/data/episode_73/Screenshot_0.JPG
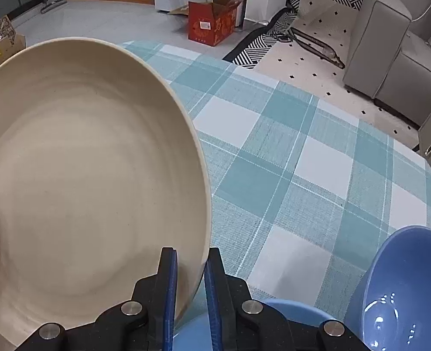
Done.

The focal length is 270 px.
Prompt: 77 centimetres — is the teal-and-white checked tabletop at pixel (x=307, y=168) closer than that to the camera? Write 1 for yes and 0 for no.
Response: 1

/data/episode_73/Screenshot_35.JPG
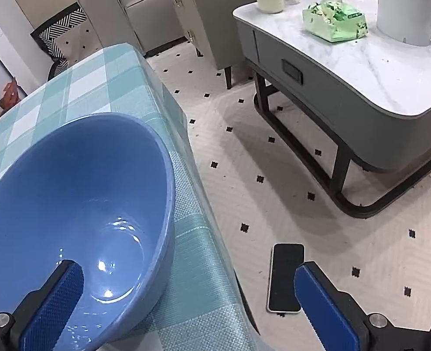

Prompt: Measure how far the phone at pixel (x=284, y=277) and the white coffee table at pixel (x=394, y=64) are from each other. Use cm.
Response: 51.5 centimetres.

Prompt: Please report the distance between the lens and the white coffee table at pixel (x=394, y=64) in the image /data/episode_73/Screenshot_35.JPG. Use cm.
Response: 40.1 centimetres.

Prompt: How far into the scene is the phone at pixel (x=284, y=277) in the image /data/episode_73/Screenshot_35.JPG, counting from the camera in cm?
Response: 57.0 centimetres.

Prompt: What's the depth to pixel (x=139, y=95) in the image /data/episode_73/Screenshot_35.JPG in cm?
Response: 33.4 centimetres.

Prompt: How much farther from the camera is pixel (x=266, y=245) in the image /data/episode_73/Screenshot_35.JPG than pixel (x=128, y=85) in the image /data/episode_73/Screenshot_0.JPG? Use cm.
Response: 49.7 centimetres.

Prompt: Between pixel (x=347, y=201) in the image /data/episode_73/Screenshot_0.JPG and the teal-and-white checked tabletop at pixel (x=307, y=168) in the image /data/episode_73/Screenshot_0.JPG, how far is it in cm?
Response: 6.8 centimetres.

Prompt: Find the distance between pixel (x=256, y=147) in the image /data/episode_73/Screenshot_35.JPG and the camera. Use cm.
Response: 82.3 centimetres.

